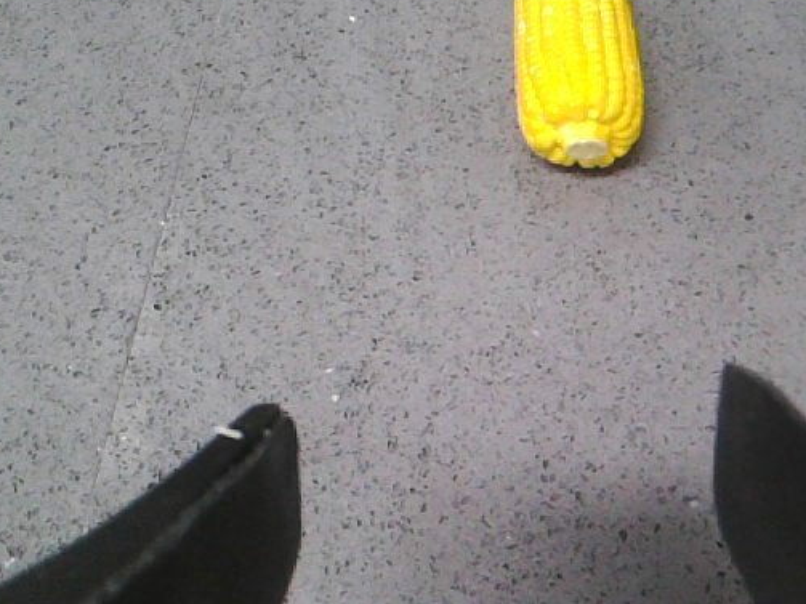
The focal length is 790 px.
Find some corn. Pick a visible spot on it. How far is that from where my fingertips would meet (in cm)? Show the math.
Where the fingertips would meet: at (516, 455), depth ~ 11.7 cm
Corn: at (577, 61), depth ~ 30.8 cm
Ahead = object depth - fingertip depth = 30.8 - 11.7 = 19.1 cm
Right of the fingertips ~ 2.9 cm
Down from the fingertips ~ -10.1 cm
Straight-line distance = sqrt(ahead**2 + right**2 + down**2) = sqrt(19.1**2 + 2.9**2 + (-10.1)**2) = 21.8 cm
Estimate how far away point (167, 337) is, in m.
0.293
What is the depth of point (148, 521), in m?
0.082
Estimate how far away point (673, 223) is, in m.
0.323
